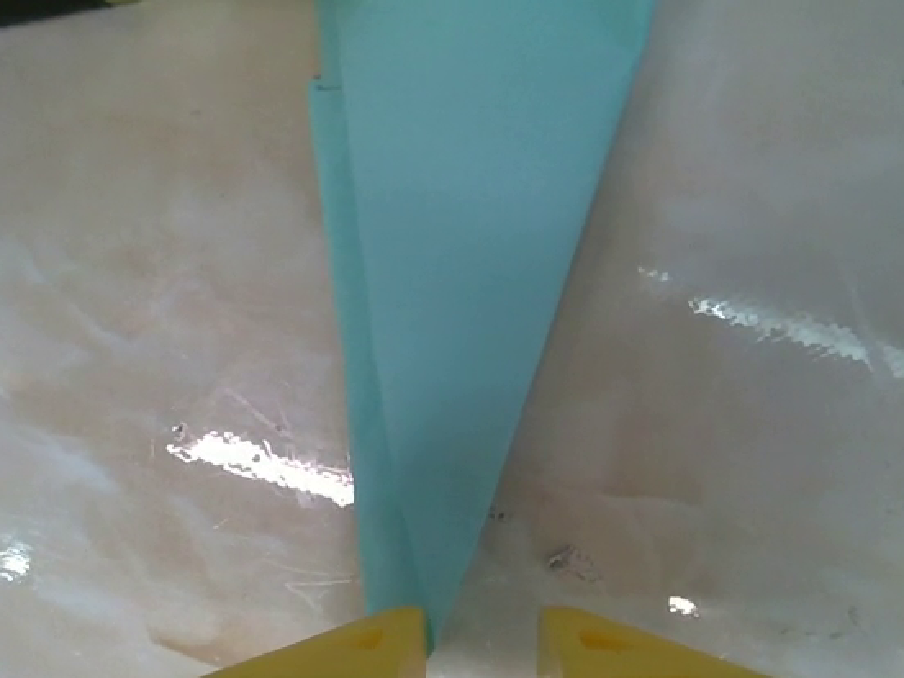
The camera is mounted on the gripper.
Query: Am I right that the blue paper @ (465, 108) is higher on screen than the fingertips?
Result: yes
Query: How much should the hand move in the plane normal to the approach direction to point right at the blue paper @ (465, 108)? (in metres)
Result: 0.002 to the left and 0.070 up
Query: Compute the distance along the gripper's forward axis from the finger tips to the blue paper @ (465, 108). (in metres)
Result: 0.020
